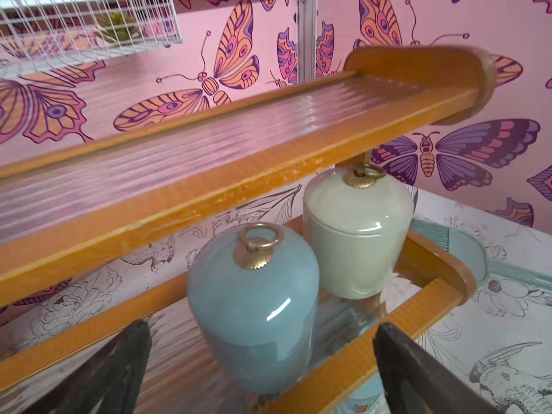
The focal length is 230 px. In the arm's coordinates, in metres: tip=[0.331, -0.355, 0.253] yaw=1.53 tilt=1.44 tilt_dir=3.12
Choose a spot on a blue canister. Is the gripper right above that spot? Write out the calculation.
Blue canister: at (255, 304)
Where the gripper would land: (279, 409)
Offset right in the picture ≈ -0.006 m
Offset up in the picture ≈ 0.018 m
Picture right, in the arm's axes = (cos(yaw), sin(yaw)) = (cos(1.53), sin(1.53)) = (0.041, 0.999)
Picture up, in the arm's axes = (-sin(yaw), cos(yaw)) = (-0.999, 0.041)
Move = offset right · picture right + offset up · picture up = -0.006 · (0.041, 0.999) + 0.018 · (-0.999, 0.041) = (-0.018, -0.005) m
New position = tip + move = (0.331, -0.355) + (-0.018, -0.005) = (0.313, -0.360) m
Length of the move = √((-0.018)² + (-0.005)²) = 0.019 m
Lined up (within 0.02 m)? 0.019 < 0.02, so yes
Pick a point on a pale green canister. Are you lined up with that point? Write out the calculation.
Pale green canister: at (356, 247)
Where the gripper would land: (279, 409)
Offset right in the picture ≈ 0.059 m
Offset up in the picture ≈ 0.061 m
Picture right, in the arm's axes = (cos(yaw), sin(yaw)) = (cos(1.53), sin(1.53)) = (0.041, 0.999)
Picture up, in the arm's axes = (-sin(yaw), cos(yaw)) = (-0.999, 0.041)
Move = offset right · picture right + offset up · picture up = 0.059 · (0.041, 0.999) + 0.061 · (-0.999, 0.041) = (-0.059, 0.061) m
New position = tip + move = (0.331, -0.355) + (-0.059, 0.061) = (0.272, -0.294) m
Length of the move = √((-0.059)² + 0.061²) = 0.085 m
Lined up (within 0.02 m)? 0.085 ≥ 0.02, so no
